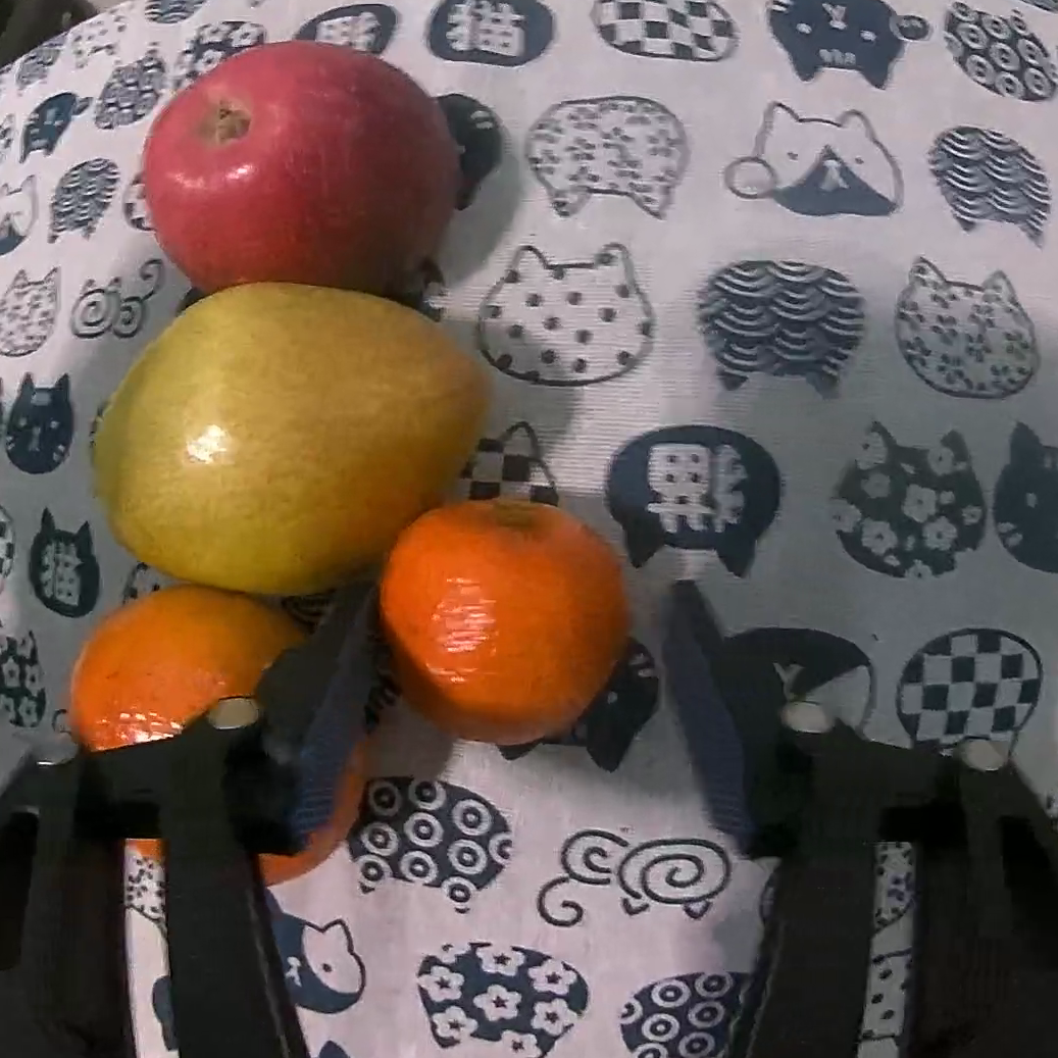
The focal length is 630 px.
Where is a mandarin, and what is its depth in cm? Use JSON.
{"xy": [484, 595], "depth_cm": 9.7}
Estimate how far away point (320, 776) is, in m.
0.073
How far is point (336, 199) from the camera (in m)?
0.115
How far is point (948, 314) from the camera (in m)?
0.127
